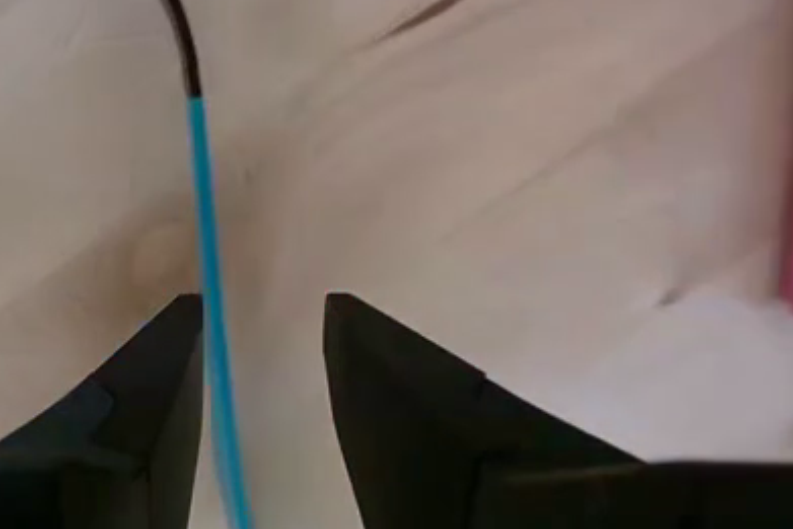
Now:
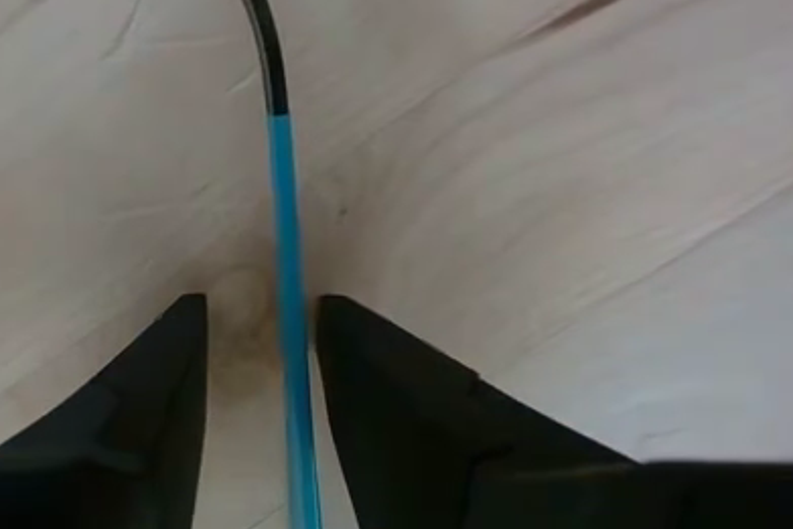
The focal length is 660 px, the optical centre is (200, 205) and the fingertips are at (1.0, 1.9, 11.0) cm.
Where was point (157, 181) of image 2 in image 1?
[100, 153]
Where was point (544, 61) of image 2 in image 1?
[395, 56]
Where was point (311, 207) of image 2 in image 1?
[222, 170]
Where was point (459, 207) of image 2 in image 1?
[337, 167]
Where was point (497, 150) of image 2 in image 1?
[364, 123]
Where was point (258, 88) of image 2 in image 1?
[178, 76]
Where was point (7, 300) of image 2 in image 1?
out of view
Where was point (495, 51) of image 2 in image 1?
[359, 48]
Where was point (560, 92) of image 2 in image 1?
[408, 79]
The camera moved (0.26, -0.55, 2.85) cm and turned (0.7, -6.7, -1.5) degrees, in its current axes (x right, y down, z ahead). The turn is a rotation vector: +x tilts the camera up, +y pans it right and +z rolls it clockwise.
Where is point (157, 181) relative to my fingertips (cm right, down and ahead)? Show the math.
Same point in image 1: (100, 153)
Lens distortion: small
Corrected for the turn = (100, 153) rotated by (-0.7, 6.7, 1.5) degrees = (179, 160)
Shift in x = 179 - 157 = 22 px
Pixels from centre = 179 - 200 = -21 px
Depth = (focal length × move right - pixels from centre × move ahead) / shift = (660 × 0.26 - (-21) × 2.85) / 22 = (171.6 - (-59.85)) / 22 = 231.45 / 22 = 10.5 cm
Right of the camera = (x - centre x) × depth / focal length = (157 - 200) × 10.5 / 660 = -0.7 cm
Down from the camera = (y - centre y) × depth / focal length = (181 - 205) × 10.5 / 660 = -0.4 cm
From the fingertips = (right, down, depth) - fingertips = (-0.7, -0.4, 10.5) - (1.0, 1.9, 11.0) = (-1.7, -2.3, -0.5) cm
Between the fingers? no
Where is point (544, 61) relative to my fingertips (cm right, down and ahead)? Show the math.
Same point in image 1: (395, 56)
Lens distortion: small
Corrected for the turn = (395, 56) rotated by (-0.7, 6.7, 1.5) degrees = (486, 65)
Shift in x = 486 - 544 = -58 px
Pixels from centre = 486 - 200 = 286 px
Depth = (focal length × move right - pixels from centre × move ahead) / shift = (660 × 0.26 - 286 × 2.85) / (-58) = (171.6 - 815.1) / (-58) = -643.5 / (-58) = 11.1 cm
Right of the camera = (x - centre x) × depth / focal length = (544 - 200) × 11.1 / 660 = 5.8 cm
Down from the camera = (y - centre y) × depth / focal length = (61 - 205) × 11.1 / 660 = -2.4 cm
From the fingertips = (right, down, depth) - fingertips = (5.8, -2.4, 11.1) - (1.0, 1.9, 11.0) = (4.8, -4.3, 0.1) cm
Between the fingers? no
